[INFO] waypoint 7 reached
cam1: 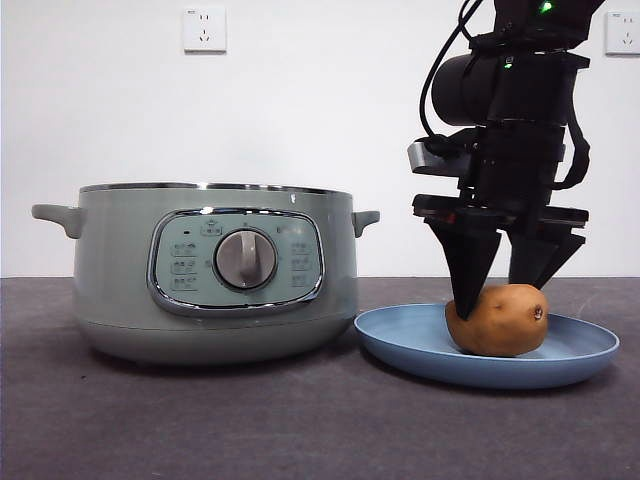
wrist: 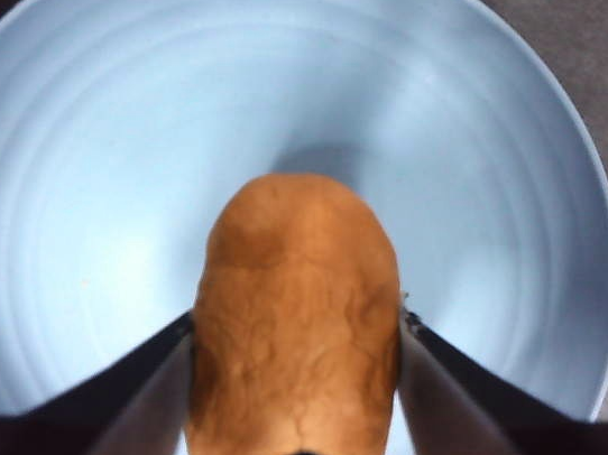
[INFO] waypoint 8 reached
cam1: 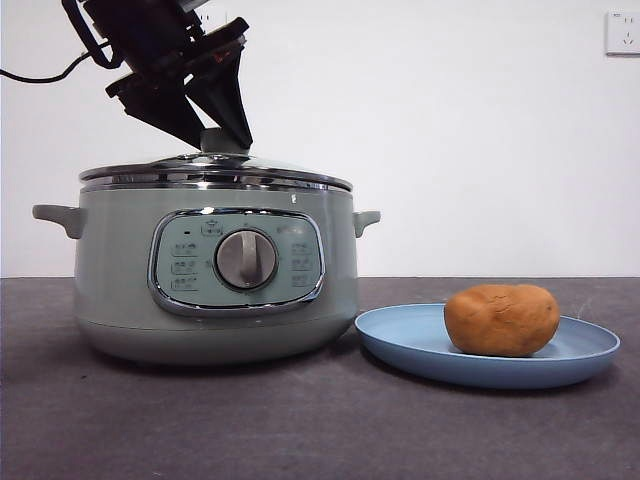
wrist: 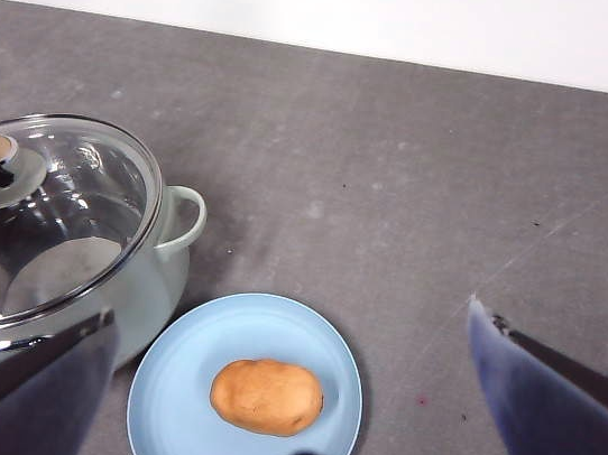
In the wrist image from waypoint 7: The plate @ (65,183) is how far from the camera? The camera is 6.0 inches from the plate @ (65,183).
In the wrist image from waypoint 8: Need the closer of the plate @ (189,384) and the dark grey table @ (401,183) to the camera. That would be the plate.
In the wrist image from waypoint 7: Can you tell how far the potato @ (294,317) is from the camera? Depth: 4.1 inches.
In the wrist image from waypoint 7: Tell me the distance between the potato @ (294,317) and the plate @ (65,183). It comes to 3.6 inches.
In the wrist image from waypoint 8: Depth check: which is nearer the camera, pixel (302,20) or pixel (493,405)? Pixel (493,405), I think.
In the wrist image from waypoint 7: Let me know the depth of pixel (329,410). Close to 3.9 inches.
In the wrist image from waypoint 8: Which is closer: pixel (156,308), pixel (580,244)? Closer: pixel (156,308)
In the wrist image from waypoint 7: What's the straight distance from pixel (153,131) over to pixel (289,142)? They're about 1.6 inches apart.
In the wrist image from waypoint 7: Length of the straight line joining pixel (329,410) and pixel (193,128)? roughly 3.7 inches
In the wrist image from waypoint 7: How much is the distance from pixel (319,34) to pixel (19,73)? roughly 3.2 inches
